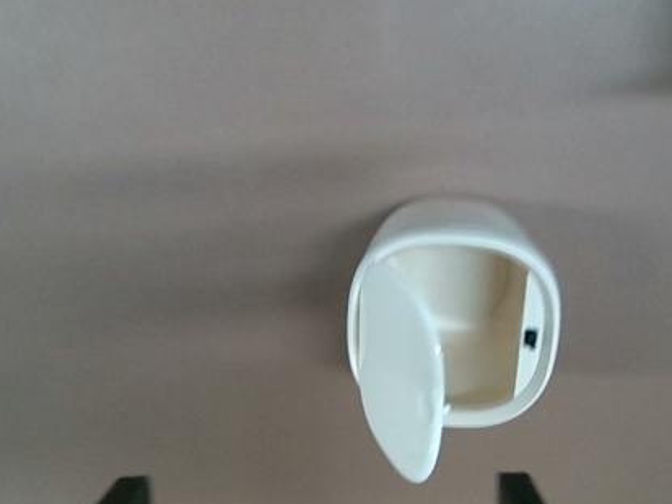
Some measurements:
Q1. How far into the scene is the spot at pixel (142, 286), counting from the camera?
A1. 57.0cm

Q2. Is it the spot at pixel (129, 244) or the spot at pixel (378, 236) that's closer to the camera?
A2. the spot at pixel (378, 236)

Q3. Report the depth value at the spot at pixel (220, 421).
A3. 60.0cm

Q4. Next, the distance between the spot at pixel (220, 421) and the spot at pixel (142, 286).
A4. 14.8cm

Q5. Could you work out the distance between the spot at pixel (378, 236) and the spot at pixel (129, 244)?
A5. 24.8cm

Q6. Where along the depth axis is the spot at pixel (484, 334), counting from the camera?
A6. 50.2cm

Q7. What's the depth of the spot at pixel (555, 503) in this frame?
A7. 56.7cm

